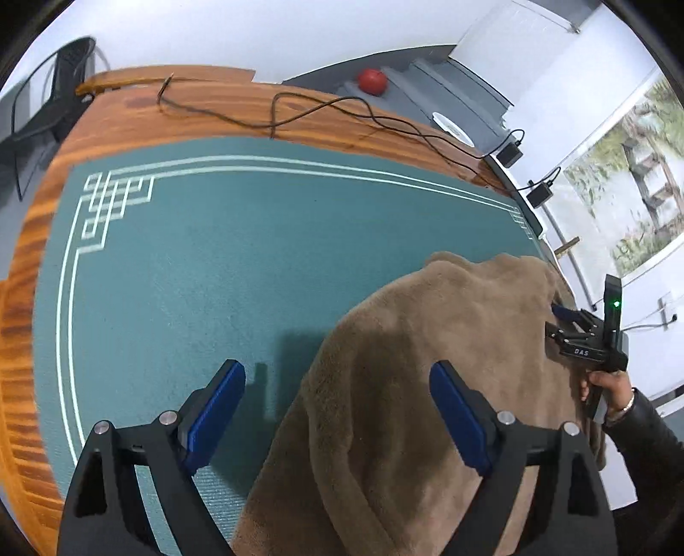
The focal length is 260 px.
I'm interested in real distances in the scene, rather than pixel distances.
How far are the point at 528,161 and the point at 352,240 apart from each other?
158.8 cm

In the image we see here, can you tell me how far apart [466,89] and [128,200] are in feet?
6.837

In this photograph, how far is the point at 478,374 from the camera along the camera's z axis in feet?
0.574

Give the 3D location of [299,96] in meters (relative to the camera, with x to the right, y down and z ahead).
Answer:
(-0.057, -0.296, 0.318)

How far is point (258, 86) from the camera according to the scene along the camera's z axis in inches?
11.68

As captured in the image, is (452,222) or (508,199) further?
(508,199)

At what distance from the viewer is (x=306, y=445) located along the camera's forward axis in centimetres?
12.1

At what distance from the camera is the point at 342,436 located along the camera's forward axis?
0.384ft

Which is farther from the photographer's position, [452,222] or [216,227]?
[452,222]

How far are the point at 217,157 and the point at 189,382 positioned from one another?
0.627 feet

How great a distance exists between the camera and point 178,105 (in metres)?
0.217

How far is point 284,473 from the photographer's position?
0.113 m

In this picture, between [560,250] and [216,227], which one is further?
[560,250]

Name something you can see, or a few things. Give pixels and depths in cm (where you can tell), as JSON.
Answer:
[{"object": "chair", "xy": [56, 90]}, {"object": "brown fleece garment", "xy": [399, 385], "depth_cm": 14.9}, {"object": "red ball", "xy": [373, 79], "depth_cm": 129.4}, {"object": "wooden table", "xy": [257, 116], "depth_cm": 25.7}, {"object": "green mat", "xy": [214, 265], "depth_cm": 16.2}]

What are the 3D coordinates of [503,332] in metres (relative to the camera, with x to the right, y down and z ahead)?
(0.157, 0.040, 0.210)

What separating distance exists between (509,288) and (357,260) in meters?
0.177

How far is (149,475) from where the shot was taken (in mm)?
91

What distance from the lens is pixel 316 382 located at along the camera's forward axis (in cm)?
13.0
